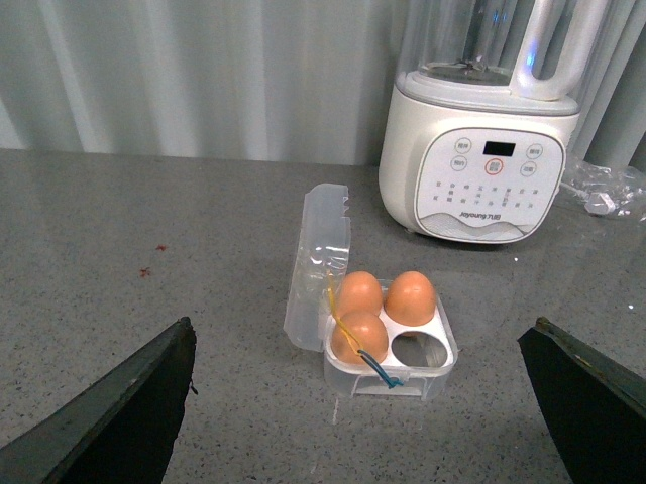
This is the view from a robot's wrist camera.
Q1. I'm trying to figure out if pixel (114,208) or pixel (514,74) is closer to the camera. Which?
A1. pixel (514,74)

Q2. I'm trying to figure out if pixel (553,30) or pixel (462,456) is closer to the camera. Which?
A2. pixel (462,456)

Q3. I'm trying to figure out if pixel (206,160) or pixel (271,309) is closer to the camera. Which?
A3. pixel (271,309)

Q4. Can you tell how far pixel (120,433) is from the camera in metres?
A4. 0.069

